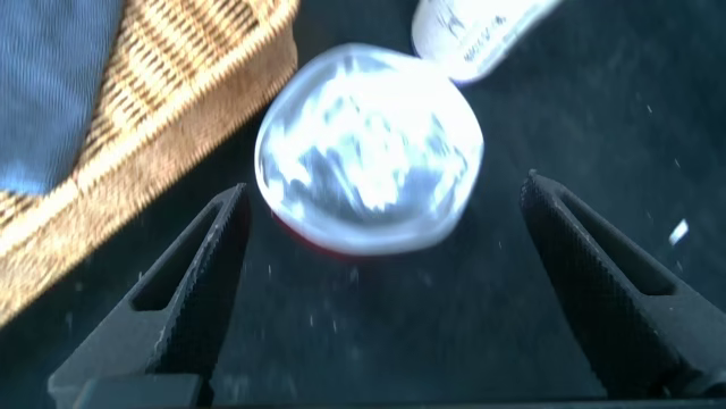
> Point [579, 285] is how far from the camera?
9.0 centimeters.
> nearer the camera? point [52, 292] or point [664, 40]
Point [52, 292].
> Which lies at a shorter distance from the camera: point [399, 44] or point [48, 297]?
Point [48, 297].
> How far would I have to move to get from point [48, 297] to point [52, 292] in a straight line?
0.3 centimeters.
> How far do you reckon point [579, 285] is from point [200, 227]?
9.7 centimeters.
